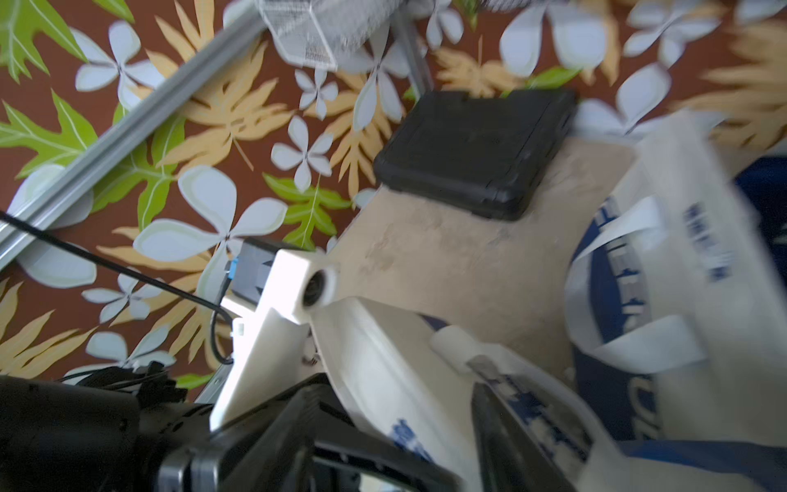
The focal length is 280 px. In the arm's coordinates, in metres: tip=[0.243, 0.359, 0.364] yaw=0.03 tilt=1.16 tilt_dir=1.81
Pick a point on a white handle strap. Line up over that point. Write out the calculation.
White handle strap: pixel (662, 345)
Spot straight below the gripper: (428, 417)
Gap right in the picture: about 0.123 m
Gap up in the picture: about 0.040 m
Picture right, in the arm's axes = (cos(yaw), sin(yaw)) = (cos(0.03), sin(0.03)) = (1.000, 0.030)
Picture up, in the arm's axes = (-sin(yaw), cos(yaw)) = (-0.030, 1.000)
Move = gap right * picture right + gap up * picture up = 0.123 * (1.000, 0.030) + 0.040 * (-0.030, 1.000) = (0.122, 0.044) m
New position = tip + move = (0.243, 0.359) + (0.122, 0.044) = (0.365, 0.403) m
Length of the move = sqrt(0.122^2 + 0.044^2) = 0.130 m
Lined up before the move (within 0.02 m)? 0.130 >= 0.02, so no
